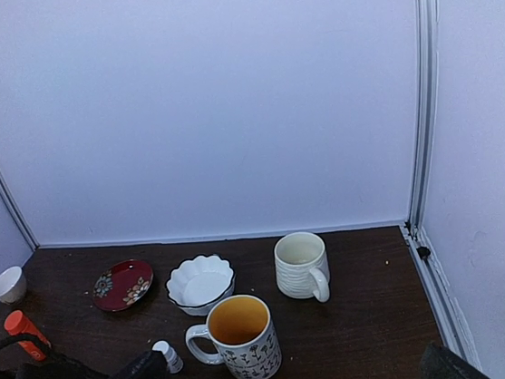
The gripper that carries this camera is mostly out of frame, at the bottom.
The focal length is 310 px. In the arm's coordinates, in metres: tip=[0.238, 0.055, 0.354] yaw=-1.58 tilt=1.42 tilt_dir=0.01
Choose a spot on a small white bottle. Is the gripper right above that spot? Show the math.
Small white bottle: pixel (173, 360)
Where the gripper would land: below the image
Offset right in the image ≈ -0.228 m
Offset up in the image ≈ 0.176 m
Image right, in the arm's axes = (cos(yaw), sin(yaw)) = (cos(-1.58), sin(-1.58)) = (-0.009, -1.000)
Image up, in the arm's axes = (-sin(yaw), cos(yaw)) = (1.000, -0.009)
Move = offset right × image right + offset up × image up = -0.228 × (-0.009, -1.000) + 0.176 × (1.000, -0.009) = (0.178, 0.226) m
New position = tip + move = (0.238, 0.055) + (0.178, 0.226) = (0.416, 0.281) m
Length of the move = √(0.178² + 0.226²) = 0.288 m
Lined up (within 0.02 m)? 0.288 ≥ 0.02, so no
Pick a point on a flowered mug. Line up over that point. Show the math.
Flowered mug: pixel (240, 330)
Where the gripper would land: below the image
Offset right in the image ≈ -0.112 m
Offset up in the image ≈ 0.214 m
Image right, in the arm's axes = (cos(yaw), sin(yaw)) = (cos(-1.58), sin(-1.58)) = (-0.009, -1.000)
Image up, in the arm's axes = (-sin(yaw), cos(yaw)) = (1.000, -0.009)
Move = offset right × image right + offset up × image up = -0.112 × (-0.009, -1.000) + 0.214 × (1.000, -0.009) = (0.215, 0.110) m
New position = tip + move = (0.238, 0.055) + (0.215, 0.110) = (0.453, 0.165) m
Length of the move = √(0.215² + 0.110²) = 0.242 m
Lined up already (within 0.02 m)? 0.242 ≥ 0.02, so no
